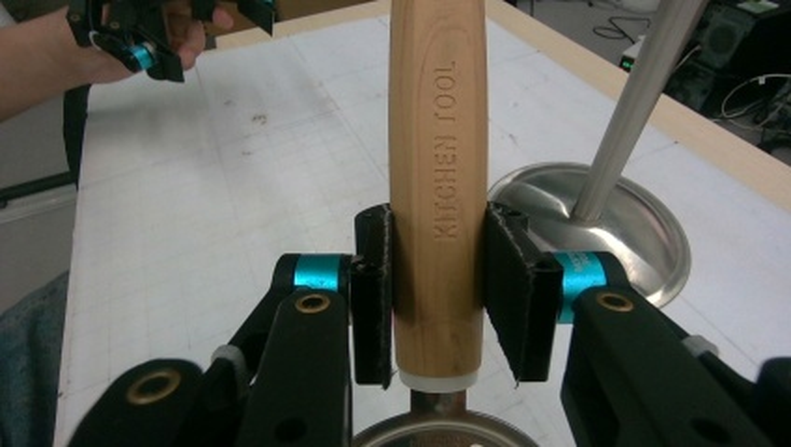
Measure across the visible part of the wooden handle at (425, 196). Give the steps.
Physical span ≈ 2.2 cm
Opposite edges: (390, 196), (485, 196)
Span in the image = 485 - 390 = 95 px
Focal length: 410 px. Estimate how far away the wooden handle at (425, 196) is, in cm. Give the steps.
Distance = focal length * physical span / span in the image = 410 * 2.2 / 95 = 9.5 cm
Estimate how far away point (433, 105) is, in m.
0.089
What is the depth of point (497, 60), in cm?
47.6
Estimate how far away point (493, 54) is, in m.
0.485
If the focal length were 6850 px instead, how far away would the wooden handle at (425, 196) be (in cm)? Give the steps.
Distance = focal length * physical span / span in the image = 6850 * 2.2 / 95 = 158.6 cm
